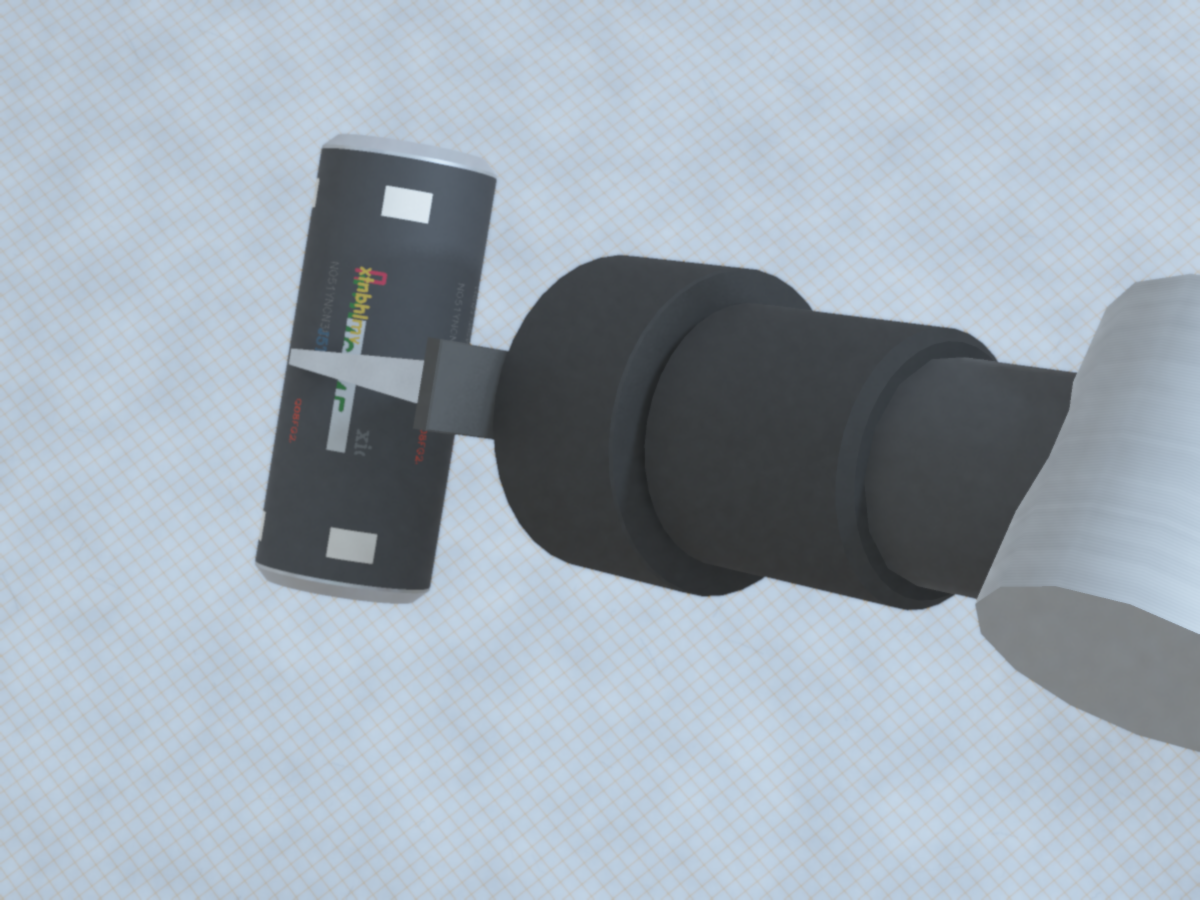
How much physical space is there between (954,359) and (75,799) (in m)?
1.18

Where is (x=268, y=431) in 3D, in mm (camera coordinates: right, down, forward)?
(-239, -13, 1724)

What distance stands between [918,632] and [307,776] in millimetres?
431

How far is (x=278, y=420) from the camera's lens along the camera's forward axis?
70.8cm

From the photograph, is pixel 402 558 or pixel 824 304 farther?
pixel 824 304

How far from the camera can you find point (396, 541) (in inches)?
27.37

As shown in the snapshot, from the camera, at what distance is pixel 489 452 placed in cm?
171.4

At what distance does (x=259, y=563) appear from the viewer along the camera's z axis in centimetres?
70.5

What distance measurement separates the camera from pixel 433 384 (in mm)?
597

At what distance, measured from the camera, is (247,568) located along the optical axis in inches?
66.29

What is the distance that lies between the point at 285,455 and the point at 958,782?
1.00 m

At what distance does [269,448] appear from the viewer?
5.640 feet

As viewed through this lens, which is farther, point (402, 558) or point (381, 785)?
point (381, 785)

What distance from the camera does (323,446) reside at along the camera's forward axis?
0.69 metres

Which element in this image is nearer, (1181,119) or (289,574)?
(289,574)

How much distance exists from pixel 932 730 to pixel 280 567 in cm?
99.7

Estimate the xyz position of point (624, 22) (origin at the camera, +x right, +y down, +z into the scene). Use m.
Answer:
(0.019, -0.331, 1.852)
